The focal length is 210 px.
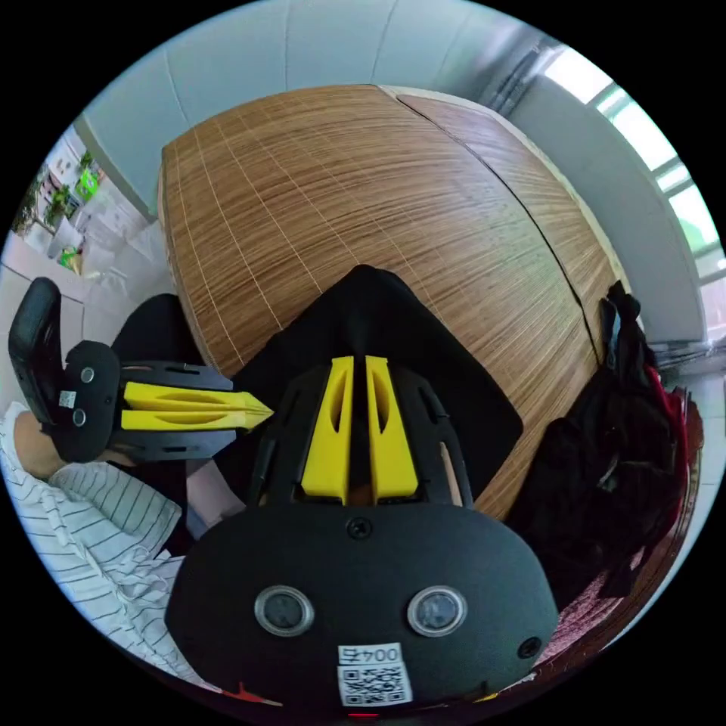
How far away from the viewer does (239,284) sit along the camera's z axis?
304 millimetres

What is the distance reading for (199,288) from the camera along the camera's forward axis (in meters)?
0.292

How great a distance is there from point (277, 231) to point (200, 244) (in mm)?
164

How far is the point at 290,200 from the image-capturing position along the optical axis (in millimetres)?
330

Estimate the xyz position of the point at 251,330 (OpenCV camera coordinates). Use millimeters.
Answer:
(-177, -57, 303)

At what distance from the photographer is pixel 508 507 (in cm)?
35.9

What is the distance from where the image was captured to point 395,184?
1.215 ft

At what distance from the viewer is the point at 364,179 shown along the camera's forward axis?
1.179 ft

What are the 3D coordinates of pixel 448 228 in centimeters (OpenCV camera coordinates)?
(18.4, -30.1, 38.0)

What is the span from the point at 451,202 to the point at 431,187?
61mm

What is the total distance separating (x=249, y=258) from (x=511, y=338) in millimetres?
537

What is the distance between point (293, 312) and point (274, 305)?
0.033m

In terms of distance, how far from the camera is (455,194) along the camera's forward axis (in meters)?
0.394

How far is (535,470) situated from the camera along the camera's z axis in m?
0.364

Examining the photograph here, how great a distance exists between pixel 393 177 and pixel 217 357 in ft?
1.733

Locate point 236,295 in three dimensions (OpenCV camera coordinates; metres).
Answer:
(-0.211, -0.119, 0.302)

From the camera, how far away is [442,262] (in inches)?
14.53

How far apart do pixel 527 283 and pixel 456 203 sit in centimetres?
26.1
